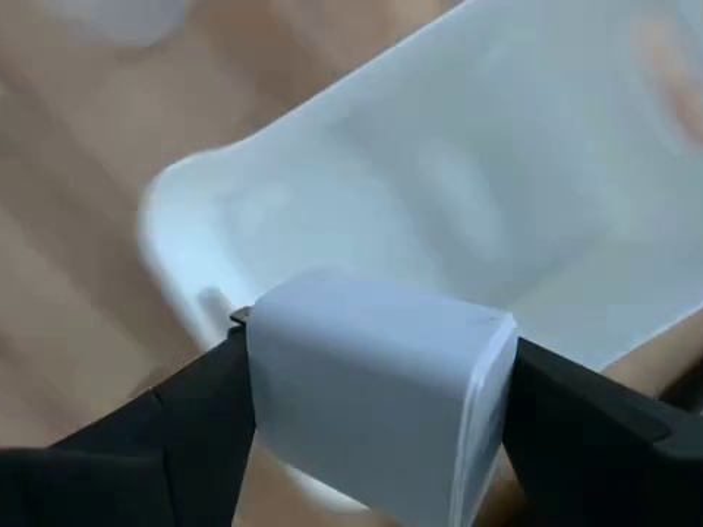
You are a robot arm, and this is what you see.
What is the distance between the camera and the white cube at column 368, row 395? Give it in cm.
Approximately 8.3 centimetres.
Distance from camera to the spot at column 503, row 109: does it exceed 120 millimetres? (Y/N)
Y.
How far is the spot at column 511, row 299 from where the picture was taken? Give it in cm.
Approximately 24.9 centimetres.
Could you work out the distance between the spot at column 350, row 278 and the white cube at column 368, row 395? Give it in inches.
Approximately 1.1 inches.
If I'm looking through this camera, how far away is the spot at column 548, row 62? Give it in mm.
Approximately 237 millimetres.
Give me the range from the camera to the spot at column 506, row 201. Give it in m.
Approximately 0.243 metres.
